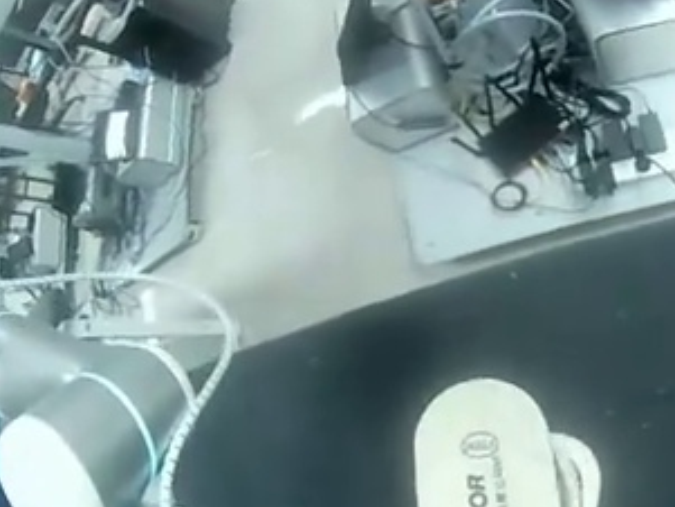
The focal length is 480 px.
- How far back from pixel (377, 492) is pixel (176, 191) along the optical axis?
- Something like 148.1 centimetres.
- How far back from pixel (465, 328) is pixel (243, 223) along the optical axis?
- Something like 130.1 centimetres.
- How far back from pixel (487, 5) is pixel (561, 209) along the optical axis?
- Something like 12.9 centimetres.
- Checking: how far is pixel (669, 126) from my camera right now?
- The depth is 83.4 centimetres.
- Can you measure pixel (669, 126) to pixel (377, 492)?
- approx 95.3 centimetres
